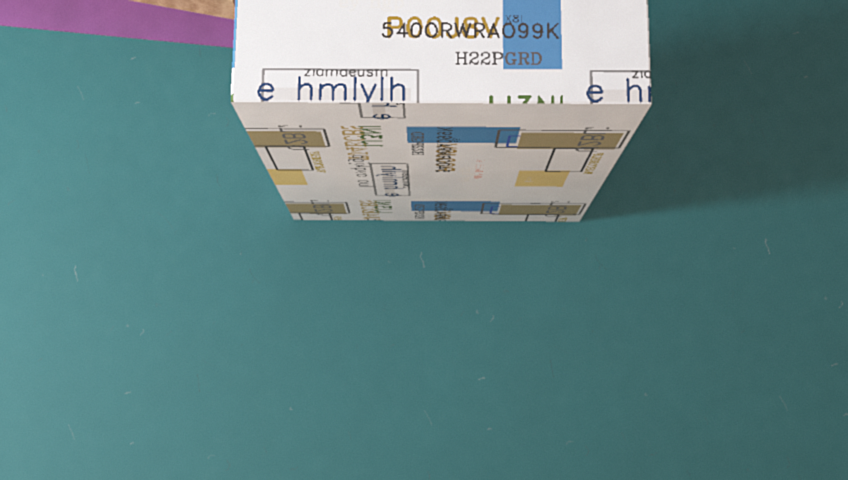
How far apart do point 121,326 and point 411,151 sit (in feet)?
0.78

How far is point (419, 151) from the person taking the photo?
51.6cm

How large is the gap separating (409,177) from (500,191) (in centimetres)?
5.6

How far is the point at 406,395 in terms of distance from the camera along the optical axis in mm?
638

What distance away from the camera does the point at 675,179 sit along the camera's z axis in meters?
0.67

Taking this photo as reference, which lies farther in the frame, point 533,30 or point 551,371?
point 551,371

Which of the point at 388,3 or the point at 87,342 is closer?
the point at 388,3

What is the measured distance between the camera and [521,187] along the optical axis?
22.84 inches

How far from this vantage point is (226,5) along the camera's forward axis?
666 millimetres

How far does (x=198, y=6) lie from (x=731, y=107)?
338 mm

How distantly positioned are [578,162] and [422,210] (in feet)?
0.42

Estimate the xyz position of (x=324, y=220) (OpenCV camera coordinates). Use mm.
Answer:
(-61, -12, 660)

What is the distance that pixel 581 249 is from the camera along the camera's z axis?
2.152 ft

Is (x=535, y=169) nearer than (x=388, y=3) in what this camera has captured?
No

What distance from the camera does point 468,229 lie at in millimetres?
659

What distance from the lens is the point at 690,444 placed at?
63.2 centimetres

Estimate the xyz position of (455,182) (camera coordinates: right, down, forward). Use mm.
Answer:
(17, -30, 571)
